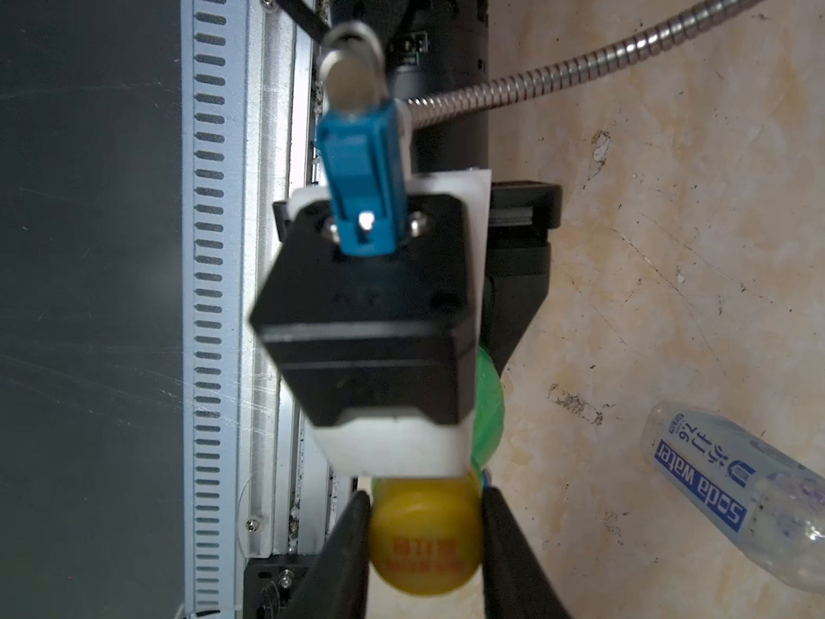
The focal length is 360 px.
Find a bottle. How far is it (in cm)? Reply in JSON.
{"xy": [796, 524], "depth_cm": 19.9}
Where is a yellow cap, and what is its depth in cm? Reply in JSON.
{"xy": [425, 515], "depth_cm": 8.2}
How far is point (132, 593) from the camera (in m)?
0.296
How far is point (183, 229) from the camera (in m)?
0.245
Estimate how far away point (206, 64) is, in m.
0.227
